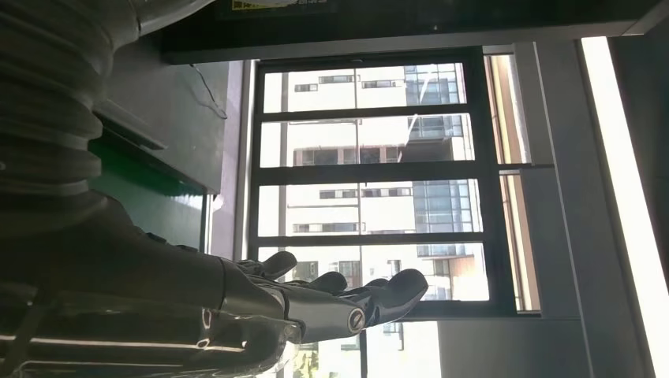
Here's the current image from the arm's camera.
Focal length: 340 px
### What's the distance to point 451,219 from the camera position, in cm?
It's roughly 270.1 centimetres from the lens.

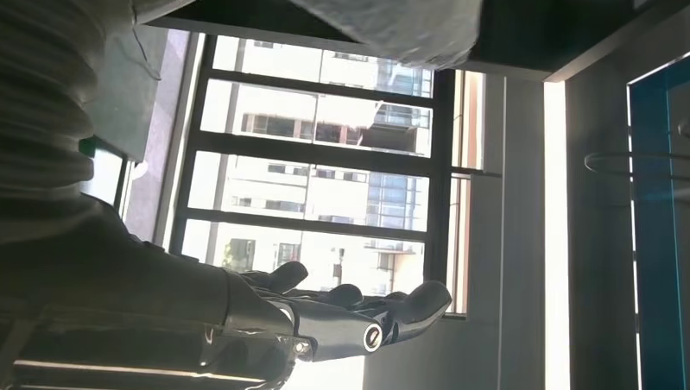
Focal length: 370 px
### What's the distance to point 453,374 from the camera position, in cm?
It's roughly 257.1 centimetres from the lens.

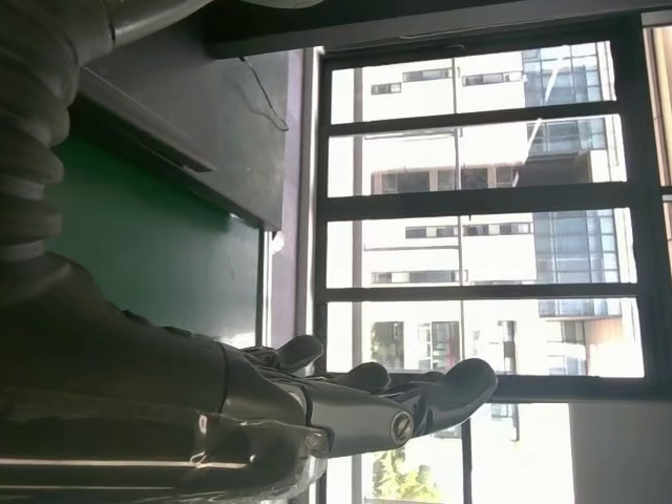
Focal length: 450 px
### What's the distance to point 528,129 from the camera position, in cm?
It's roughly 273.1 centimetres from the lens.

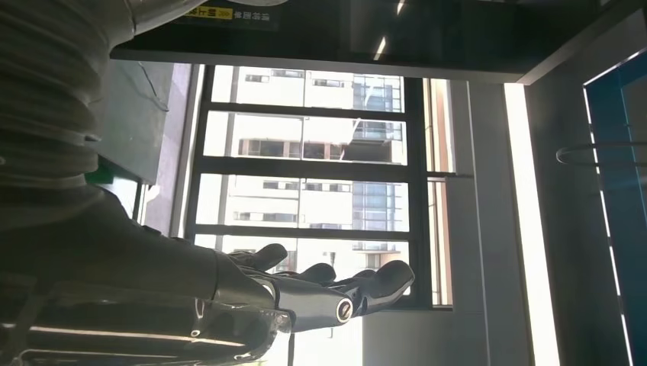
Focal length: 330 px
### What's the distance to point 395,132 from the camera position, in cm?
It's roughly 301.4 centimetres from the lens.

